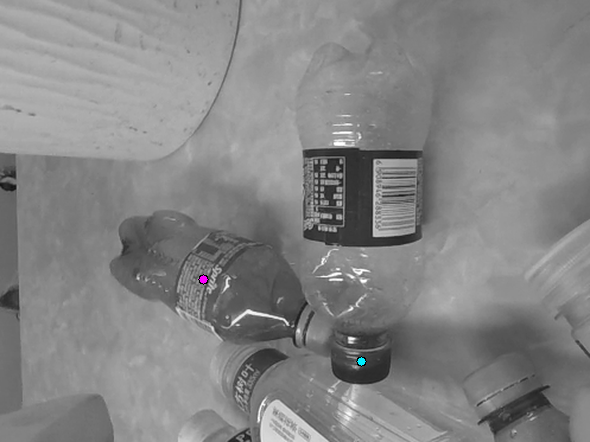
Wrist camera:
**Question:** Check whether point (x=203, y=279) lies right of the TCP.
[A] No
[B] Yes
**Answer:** A

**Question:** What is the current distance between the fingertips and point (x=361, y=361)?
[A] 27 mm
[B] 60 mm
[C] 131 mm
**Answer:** C

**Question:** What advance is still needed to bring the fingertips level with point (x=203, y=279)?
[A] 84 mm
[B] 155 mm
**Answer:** B

